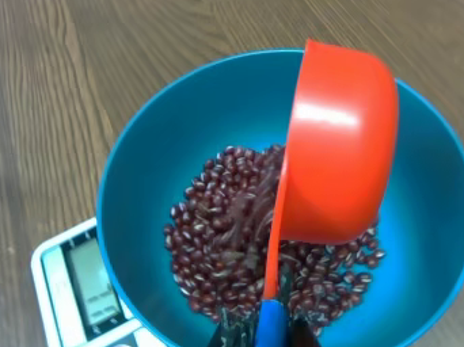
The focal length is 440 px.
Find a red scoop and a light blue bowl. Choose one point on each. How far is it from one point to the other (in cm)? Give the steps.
Red scoop: at (338, 140), depth ~ 11.7 cm
Light blue bowl: at (437, 227), depth ~ 21.4 cm
Gap in the image plane ~ 7.0 cm
Depth gap = 21.4 - 11.7 = 9.7 cm
Straight-line distance = sqrt(gap in the image plane**2 + depth gap**2) = sqrt(7.0**2 + 9.7**2) = 12.0 cm
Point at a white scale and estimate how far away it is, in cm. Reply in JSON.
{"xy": [71, 281], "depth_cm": 26.2}
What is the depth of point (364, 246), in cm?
24.4
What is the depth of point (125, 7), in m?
0.427
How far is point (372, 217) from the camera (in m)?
0.129
